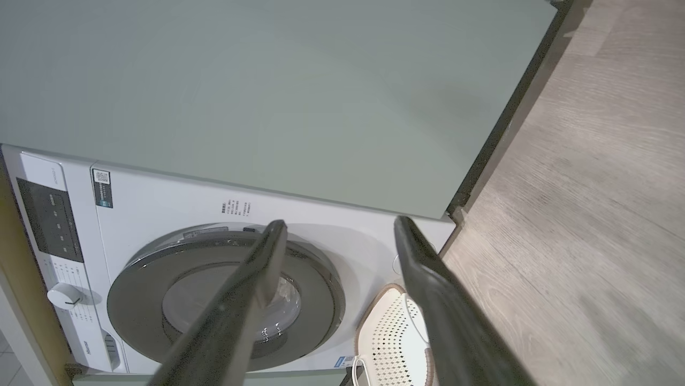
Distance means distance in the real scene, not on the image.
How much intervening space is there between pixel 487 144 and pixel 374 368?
60.9 centimetres

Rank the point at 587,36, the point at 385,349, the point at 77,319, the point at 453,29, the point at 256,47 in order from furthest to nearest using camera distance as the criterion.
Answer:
the point at 385,349 > the point at 77,319 > the point at 587,36 > the point at 453,29 > the point at 256,47

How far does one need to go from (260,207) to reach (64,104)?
0.29 metres

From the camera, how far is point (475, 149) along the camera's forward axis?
1.669 ft

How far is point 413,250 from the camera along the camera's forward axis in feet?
0.30

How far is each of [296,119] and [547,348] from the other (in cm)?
54.8

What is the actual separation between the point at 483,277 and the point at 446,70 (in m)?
0.42

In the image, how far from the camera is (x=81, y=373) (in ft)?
1.95

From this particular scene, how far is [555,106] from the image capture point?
1.557ft

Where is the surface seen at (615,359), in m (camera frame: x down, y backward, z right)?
(0.228, -0.329, 0.376)

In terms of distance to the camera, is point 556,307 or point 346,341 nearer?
point 556,307

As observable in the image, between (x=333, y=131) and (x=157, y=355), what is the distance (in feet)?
2.08

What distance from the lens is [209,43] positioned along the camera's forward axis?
32.9cm

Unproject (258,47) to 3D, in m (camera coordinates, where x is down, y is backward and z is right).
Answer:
(-0.192, -0.344, -0.109)

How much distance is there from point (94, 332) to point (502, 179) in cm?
93.3

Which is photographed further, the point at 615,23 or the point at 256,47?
the point at 615,23

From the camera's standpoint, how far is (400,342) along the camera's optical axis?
72.7 centimetres

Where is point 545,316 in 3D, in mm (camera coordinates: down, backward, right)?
(207, -424, 345)

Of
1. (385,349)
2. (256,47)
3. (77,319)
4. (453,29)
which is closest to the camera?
(256,47)

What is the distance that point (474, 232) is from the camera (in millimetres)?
592

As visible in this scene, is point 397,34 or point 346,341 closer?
point 397,34

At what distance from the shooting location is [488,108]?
0.47 meters

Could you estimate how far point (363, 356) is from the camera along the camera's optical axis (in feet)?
2.26
